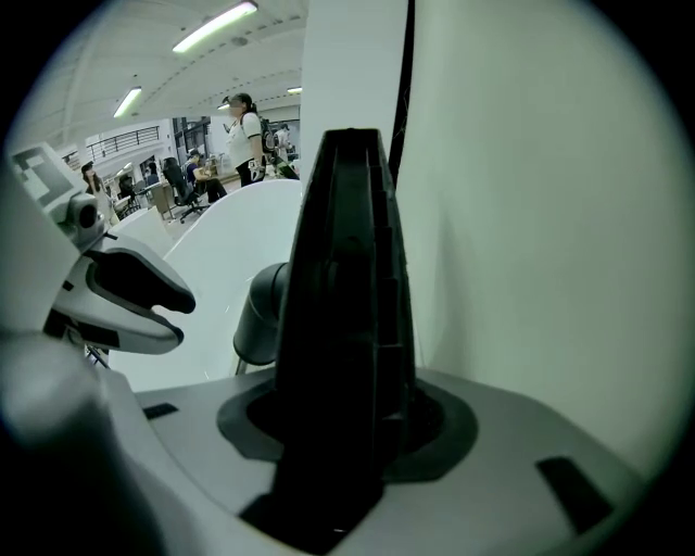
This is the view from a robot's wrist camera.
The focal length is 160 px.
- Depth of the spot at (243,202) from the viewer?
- 87.0 cm
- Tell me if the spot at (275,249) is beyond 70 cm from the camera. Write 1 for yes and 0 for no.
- 1
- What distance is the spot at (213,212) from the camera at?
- 75.4 cm
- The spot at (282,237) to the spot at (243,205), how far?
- 33.0 cm
